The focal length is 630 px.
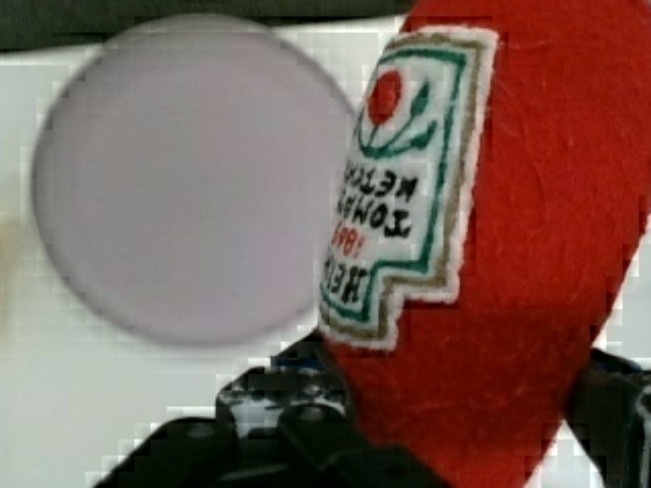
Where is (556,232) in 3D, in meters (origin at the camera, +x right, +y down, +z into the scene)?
(0.043, -0.002, 0.119)

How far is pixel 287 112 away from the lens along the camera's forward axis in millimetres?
443

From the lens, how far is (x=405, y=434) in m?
0.130

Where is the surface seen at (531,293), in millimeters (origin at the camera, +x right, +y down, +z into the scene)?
(40, 10, 121)

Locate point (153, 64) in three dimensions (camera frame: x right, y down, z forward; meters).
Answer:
(-0.121, -0.126, 0.437)

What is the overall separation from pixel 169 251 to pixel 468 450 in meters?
0.356

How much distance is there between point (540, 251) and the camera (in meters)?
0.119

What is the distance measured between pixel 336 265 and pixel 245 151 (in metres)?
0.327

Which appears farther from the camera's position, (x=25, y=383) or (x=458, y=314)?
(x=25, y=383)

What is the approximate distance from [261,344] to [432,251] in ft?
1.185

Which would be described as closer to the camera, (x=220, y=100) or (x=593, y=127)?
(x=593, y=127)

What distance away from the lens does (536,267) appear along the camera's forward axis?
0.120 m

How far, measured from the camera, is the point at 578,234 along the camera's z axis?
0.392 ft

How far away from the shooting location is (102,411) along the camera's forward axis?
473mm

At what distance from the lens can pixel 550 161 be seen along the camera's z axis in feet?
0.379

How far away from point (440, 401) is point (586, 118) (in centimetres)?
6.2

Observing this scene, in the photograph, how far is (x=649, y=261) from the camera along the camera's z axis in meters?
0.454

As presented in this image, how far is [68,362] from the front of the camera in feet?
1.537

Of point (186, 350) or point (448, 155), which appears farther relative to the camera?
point (186, 350)

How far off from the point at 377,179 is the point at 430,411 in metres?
0.049

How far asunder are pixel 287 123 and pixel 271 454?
1.183ft
